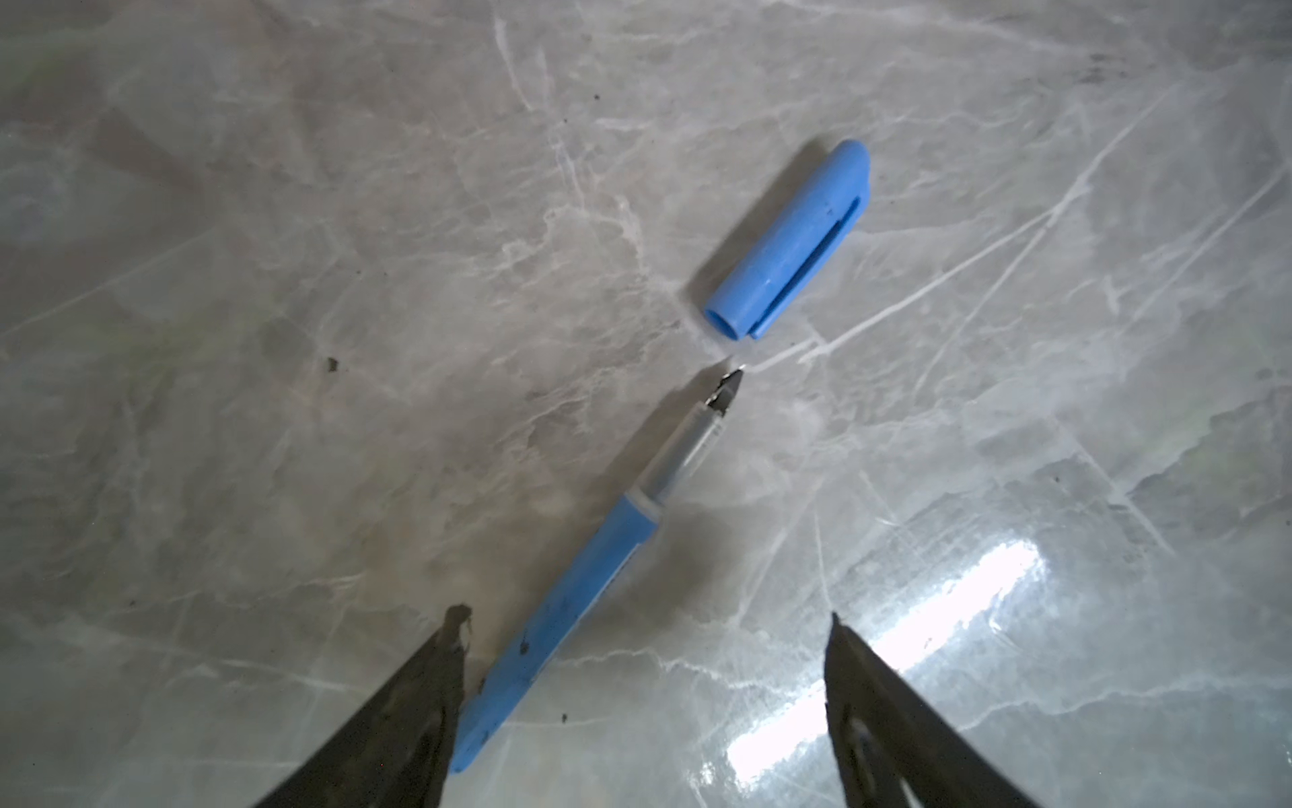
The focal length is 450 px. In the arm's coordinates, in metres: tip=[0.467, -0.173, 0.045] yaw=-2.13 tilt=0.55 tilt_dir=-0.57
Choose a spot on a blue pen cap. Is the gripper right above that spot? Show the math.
Blue pen cap: at (814, 223)
Going straight down, the gripper lands at: (643, 603)
Gap right in the picture ≈ 0.045 m
Gap up in the picture ≈ 0.096 m
Picture right, in the arm's axes = (cos(yaw), sin(yaw)) = (cos(-2.13), sin(-2.13)) = (-0.531, -0.848)
Picture up, in the arm's axes = (-sin(yaw), cos(yaw)) = (0.848, -0.531)
Move = gap right * picture right + gap up * picture up = 0.045 * (-0.531, -0.848) + 0.096 * (0.848, -0.531) = (0.058, -0.089) m
New position = tip + move = (0.467, -0.173) + (0.058, -0.089) = (0.525, -0.262) m
Distance to move = sqrt(0.058^2 + (-0.089)^2) = 0.106 m
Lined up (within 0.02 m)? 0.106 >= 0.02, so no
